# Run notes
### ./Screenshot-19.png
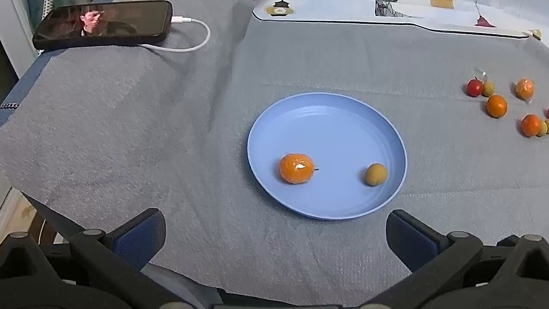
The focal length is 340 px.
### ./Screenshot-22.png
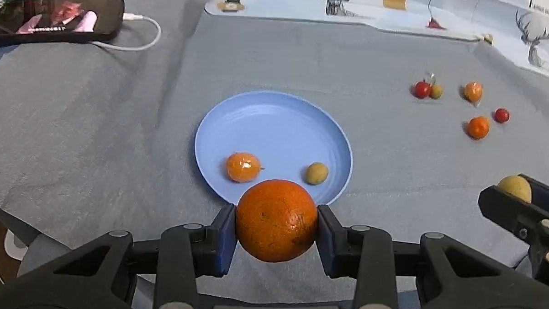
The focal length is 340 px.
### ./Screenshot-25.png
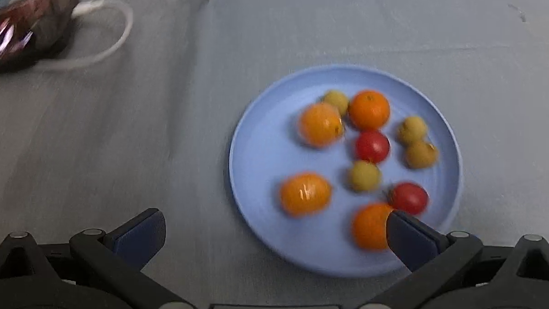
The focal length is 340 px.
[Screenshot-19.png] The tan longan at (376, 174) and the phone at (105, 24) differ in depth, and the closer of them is the phone.
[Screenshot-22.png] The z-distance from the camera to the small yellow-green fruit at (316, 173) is 0.410 metres.
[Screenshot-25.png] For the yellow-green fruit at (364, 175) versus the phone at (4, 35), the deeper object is the yellow-green fruit.
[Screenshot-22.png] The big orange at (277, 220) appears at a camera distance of 0.127 metres.
